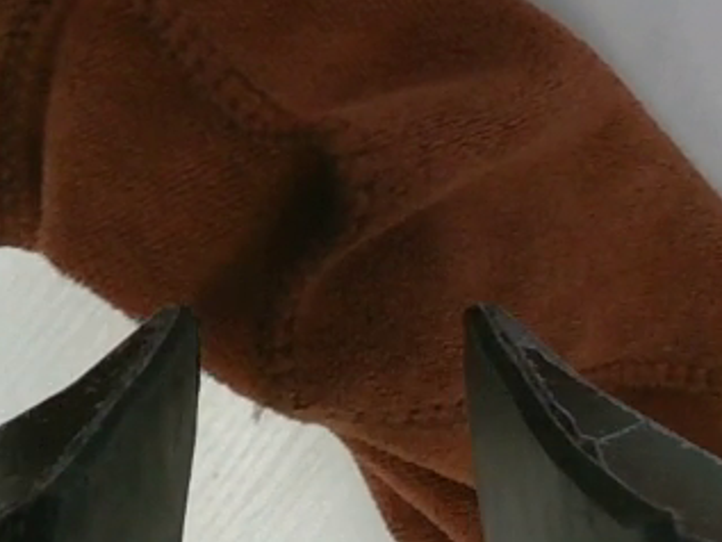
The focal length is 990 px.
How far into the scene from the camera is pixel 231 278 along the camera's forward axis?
0.523ft

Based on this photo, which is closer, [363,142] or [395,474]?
[363,142]

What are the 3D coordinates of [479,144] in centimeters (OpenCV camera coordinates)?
(1.9, -2.1, 16.0)

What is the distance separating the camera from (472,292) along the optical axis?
0.576ft

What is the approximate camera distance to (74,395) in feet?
0.35

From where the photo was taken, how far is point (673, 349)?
20.1 centimetres

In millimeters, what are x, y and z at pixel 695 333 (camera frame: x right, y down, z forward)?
(68, 12, 201)

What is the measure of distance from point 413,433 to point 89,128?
0.254 ft

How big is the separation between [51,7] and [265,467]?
113 millimetres

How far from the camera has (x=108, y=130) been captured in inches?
6.10

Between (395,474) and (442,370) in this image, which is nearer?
(442,370)

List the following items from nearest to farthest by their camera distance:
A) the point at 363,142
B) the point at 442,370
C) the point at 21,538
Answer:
the point at 21,538 < the point at 363,142 < the point at 442,370

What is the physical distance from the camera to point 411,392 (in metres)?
0.17

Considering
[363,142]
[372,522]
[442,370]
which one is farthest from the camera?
[372,522]

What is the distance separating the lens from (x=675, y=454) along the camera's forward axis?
91 millimetres

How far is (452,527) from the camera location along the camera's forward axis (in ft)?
0.69

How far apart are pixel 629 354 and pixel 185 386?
10.3 cm

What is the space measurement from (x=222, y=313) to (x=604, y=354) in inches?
3.14

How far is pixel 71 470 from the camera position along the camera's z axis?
0.282ft

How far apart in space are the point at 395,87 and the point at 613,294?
0.07 meters

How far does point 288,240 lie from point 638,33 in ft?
0.29

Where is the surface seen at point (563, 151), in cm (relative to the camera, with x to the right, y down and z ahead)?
(3.6, -2.2, 17.7)

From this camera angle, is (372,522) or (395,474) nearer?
(395,474)
